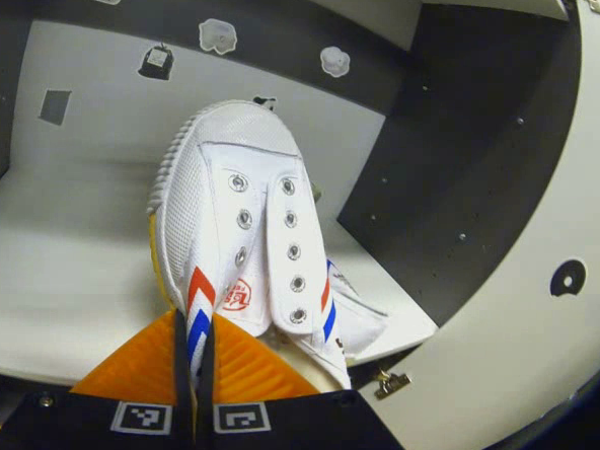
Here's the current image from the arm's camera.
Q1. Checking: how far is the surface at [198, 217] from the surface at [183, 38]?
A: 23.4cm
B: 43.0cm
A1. A

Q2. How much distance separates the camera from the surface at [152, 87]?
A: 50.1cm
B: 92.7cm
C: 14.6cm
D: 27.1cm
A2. D

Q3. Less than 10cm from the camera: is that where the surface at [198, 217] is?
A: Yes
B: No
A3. B

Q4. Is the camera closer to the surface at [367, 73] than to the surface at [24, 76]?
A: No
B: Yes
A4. A

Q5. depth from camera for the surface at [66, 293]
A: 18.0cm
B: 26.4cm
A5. A

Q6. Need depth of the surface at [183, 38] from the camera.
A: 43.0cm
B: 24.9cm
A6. B

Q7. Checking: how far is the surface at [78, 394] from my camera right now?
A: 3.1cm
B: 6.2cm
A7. B

